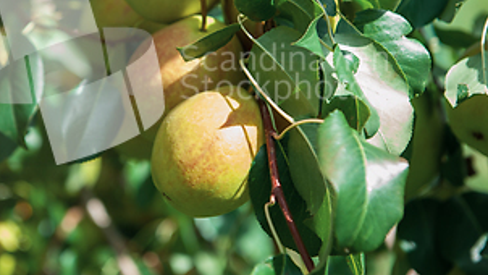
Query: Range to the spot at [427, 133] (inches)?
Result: Its depth is about 22.6 in.
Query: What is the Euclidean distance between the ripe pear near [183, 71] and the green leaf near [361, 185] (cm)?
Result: Roughly 14.6 cm in a straight line.
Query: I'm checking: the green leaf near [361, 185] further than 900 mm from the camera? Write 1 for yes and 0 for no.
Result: 0
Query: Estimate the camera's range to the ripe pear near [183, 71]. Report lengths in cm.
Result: It's about 50.2 cm away.
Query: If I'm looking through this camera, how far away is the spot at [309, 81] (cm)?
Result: Its depth is about 44.1 cm.
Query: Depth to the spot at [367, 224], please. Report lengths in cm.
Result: Maybe 38.4 cm.
